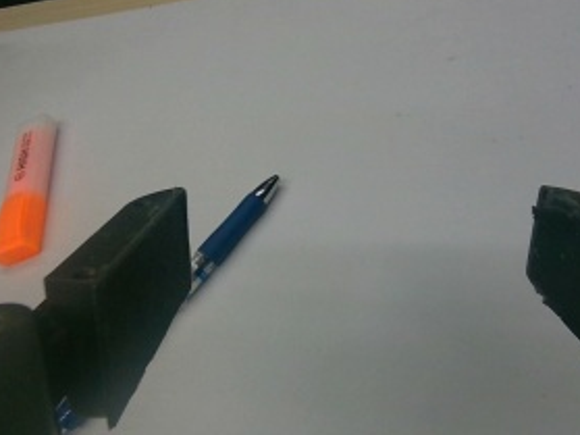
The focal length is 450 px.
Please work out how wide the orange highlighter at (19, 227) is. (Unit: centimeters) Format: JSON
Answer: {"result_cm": 2.4}
